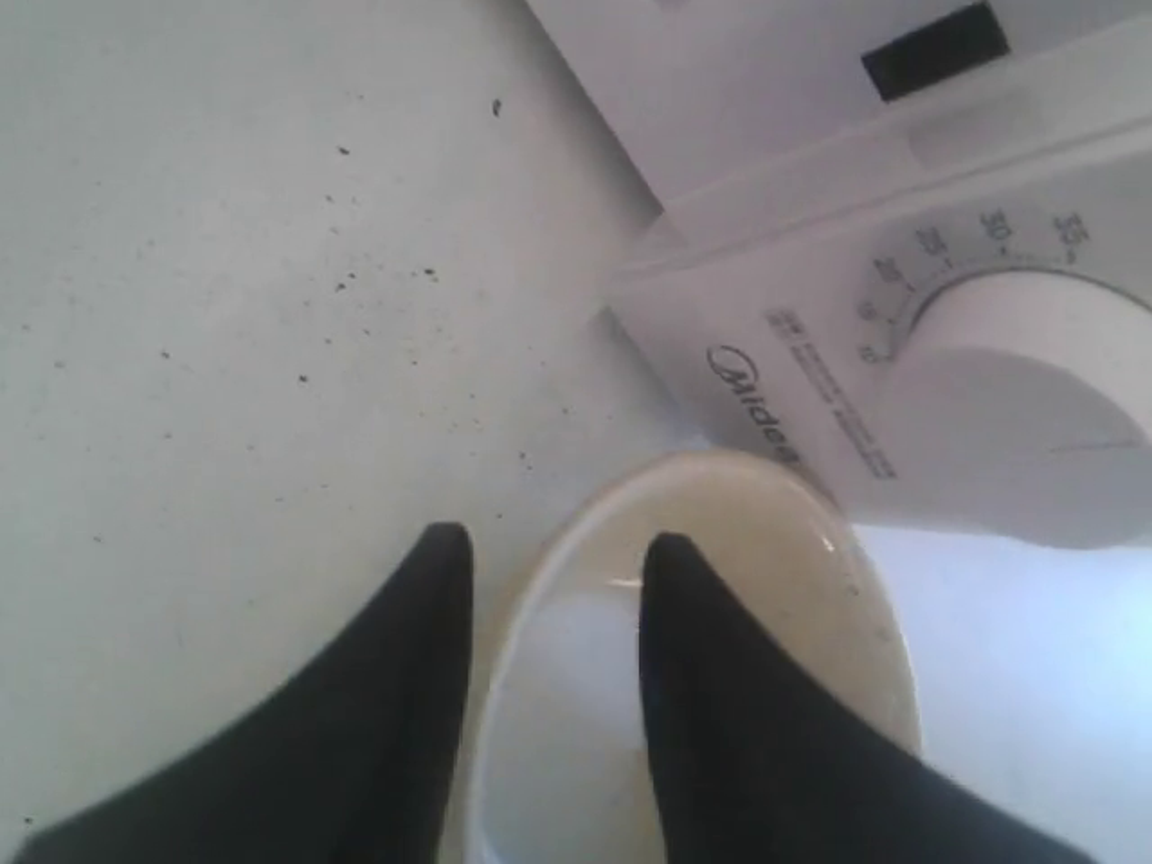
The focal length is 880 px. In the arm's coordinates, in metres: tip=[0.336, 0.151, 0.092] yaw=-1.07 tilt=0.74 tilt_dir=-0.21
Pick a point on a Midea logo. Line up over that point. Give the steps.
Midea logo: at (758, 413)
Where the gripper would land: (369, 600)
Error right in the image ≈ 0.069 m
Error up in the image ≈ 0.041 m
Image right, in the arm's axes = (cos(yaw), sin(yaw)) = (cos(-1.07), sin(-1.07)) = (0.480, -0.877)
Image up, in the arm's axes = (-sin(yaw), cos(yaw)) = (0.877, 0.480)
Move = error right × image right + error up × image up = 0.069 × (0.480, -0.877) + 0.041 × (0.877, 0.480) = (0.069, -0.041) m
Target = tip + move = (0.336, 0.151) + (0.069, -0.041) = (0.405, 0.110) m
Length of the move = √(0.069² + (-0.041)²) = 0.080 m
Lined up before moving (within 0.02 m)? 0.080 ≥ 0.02, so no
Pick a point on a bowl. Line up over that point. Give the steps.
Bowl: at (558, 704)
Where the gripper would land: (369, 600)
Error right in the image ≈ 0.044 m
Error up in the image ≈ -0.023 m
Image right, in the arm's axes = (cos(yaw), sin(yaw)) = (cos(-1.07), sin(-1.07)) = (0.480, -0.877)
Image up, in the arm's axes = (-sin(yaw), cos(yaw)) = (0.877, 0.480)
Move = error right × image right + error up × image up = 0.044 × (0.480, -0.877) + (-0.023) × (0.877, 0.480) = (0.001, -0.050) m
Target = tip + move = (0.336, 0.151) + (0.001, -0.050) = (0.337, 0.101) m
Length of the move = √(0.001² + (-0.050)²) = 0.050 m
Lined up before moving (within 0.02 m)? 0.050 ≥ 0.02, so no
